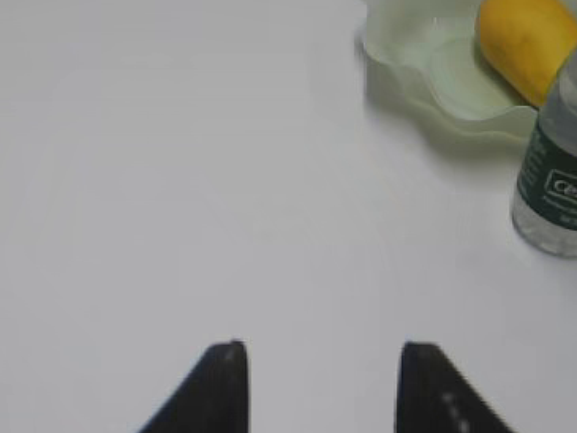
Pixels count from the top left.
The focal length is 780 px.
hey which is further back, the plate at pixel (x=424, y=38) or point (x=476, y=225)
The plate at pixel (x=424, y=38)

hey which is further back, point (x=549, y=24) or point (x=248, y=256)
Point (x=549, y=24)

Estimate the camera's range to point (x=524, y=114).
46.8 cm

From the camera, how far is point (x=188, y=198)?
47.1 cm

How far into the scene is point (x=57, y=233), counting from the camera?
45.0 cm

